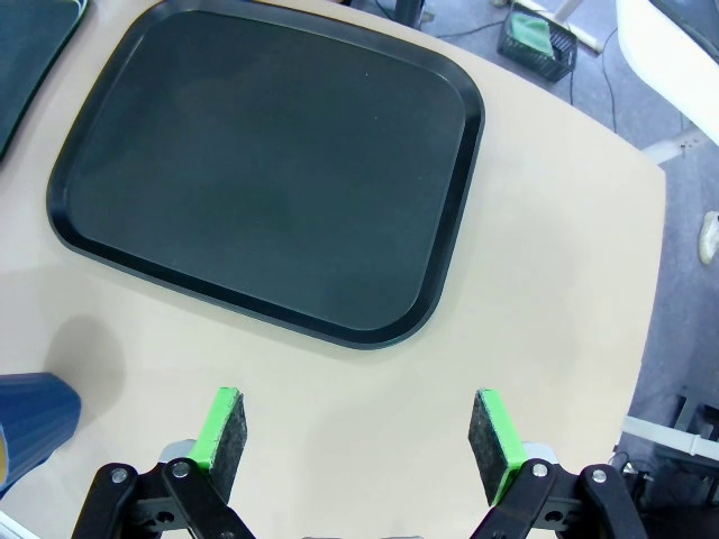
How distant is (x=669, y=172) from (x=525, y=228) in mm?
1740

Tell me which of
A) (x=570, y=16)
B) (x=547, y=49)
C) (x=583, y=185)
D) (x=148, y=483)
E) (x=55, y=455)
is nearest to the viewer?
(x=148, y=483)

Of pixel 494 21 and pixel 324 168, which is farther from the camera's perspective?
pixel 494 21

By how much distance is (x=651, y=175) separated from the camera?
14.49 inches

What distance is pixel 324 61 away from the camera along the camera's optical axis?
1.056 feet

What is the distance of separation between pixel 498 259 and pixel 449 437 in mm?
155

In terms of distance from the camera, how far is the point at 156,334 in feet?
0.949

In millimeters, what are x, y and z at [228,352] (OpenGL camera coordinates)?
(-101, -56, -296)

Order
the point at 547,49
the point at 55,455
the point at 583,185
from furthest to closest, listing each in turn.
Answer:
1. the point at 547,49
2. the point at 583,185
3. the point at 55,455

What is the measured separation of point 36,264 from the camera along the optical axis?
27.7 centimetres

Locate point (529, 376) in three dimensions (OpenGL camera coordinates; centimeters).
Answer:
(14.8, -8.6, -32.7)

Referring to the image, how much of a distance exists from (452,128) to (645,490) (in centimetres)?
173.9

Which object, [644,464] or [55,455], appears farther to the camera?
[644,464]

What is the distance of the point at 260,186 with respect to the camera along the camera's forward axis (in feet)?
1.004

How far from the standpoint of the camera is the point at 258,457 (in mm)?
292

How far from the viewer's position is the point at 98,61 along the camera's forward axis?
297 mm

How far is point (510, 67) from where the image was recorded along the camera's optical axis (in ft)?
4.491

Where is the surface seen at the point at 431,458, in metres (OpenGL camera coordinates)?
(0.059, -0.149, -0.310)

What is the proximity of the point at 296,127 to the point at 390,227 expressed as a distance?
0.113m

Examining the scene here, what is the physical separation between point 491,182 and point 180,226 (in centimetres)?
26.3

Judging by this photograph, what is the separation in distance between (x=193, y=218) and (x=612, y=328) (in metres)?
0.394

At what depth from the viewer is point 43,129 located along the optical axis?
28.5 centimetres

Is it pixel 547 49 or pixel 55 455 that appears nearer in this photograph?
pixel 55 455
